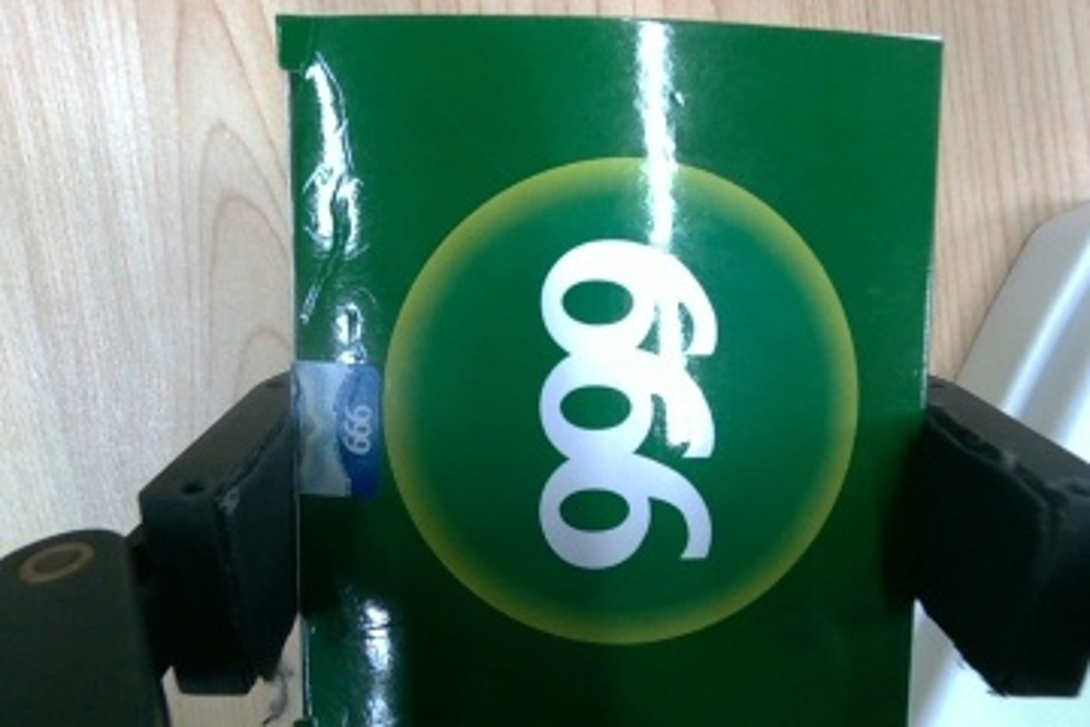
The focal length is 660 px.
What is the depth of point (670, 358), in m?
0.064
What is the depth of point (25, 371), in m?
0.141
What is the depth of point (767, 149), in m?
0.064
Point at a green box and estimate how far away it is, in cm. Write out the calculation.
Position in the image: (613, 201)
Endpoints: (295, 371), (921, 371)
Span in the image = 921 - 295 = 626 px
True span ≈ 6.4 cm
Depth = focal length × true span / span in the image = 660 × 6.4 / 626 = 6.7 cm
